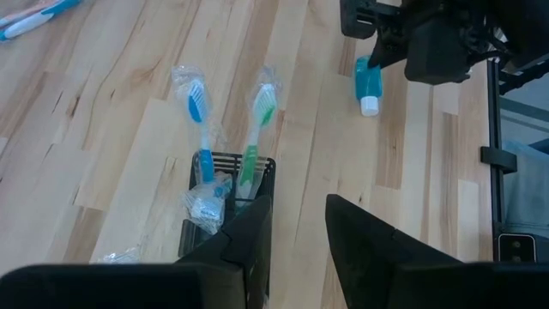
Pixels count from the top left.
Right now, the white cap located at <369, 101> is 303mm from the gripper tips.
The forward distance from the fingertips along the tool axis to the toothbrush located at <199, 108> is 95mm.
Aiming the end effector at the toothbrush located at <199, 108> requires, in the camera image, a move up.
